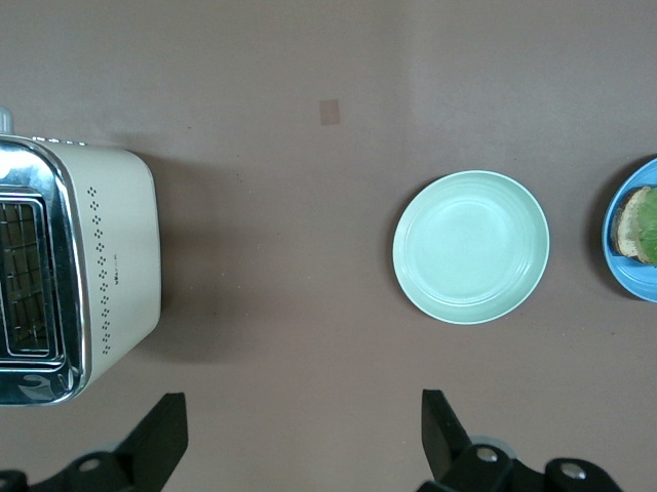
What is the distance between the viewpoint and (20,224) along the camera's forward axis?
35.2cm

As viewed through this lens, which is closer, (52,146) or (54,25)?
(52,146)

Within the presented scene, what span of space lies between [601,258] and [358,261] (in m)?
0.323

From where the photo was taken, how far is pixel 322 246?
0.523 metres

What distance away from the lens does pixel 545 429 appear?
0.574 meters

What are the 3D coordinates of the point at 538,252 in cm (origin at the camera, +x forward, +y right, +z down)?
(50.7, 26.5, 0.3)

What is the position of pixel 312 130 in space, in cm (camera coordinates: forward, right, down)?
(49.5, -2.4, -14.9)

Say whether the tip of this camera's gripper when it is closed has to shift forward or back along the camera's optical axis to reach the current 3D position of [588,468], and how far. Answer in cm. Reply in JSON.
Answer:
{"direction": "back", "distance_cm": 7.0}

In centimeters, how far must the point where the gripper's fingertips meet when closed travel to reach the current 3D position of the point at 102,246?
30.6

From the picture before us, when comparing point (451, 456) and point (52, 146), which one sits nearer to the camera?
point (451, 456)

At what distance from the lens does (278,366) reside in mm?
556

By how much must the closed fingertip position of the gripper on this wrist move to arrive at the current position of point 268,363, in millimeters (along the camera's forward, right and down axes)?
(390, -78, 96)

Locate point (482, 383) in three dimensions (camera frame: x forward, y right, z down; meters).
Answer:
(0.560, 0.214, 0.189)

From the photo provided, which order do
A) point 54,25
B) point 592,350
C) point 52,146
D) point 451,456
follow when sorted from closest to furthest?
point 451,456 < point 52,146 < point 54,25 < point 592,350

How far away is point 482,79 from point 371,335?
358mm

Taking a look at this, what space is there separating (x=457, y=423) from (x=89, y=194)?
14.46 inches

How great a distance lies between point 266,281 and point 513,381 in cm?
37.5

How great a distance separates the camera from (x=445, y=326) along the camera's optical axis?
54.4 cm

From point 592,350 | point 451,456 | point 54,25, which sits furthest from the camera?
point 592,350

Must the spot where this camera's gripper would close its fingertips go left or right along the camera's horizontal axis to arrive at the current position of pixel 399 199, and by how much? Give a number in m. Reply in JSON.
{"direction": "right", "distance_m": 0.098}

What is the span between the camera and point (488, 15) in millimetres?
470

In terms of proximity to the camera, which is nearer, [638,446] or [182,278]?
[182,278]

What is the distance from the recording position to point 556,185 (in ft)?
1.666

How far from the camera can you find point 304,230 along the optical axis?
1.703ft

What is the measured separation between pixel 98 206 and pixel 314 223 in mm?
246

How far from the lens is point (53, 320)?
35.3cm

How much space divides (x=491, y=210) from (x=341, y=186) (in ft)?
0.636
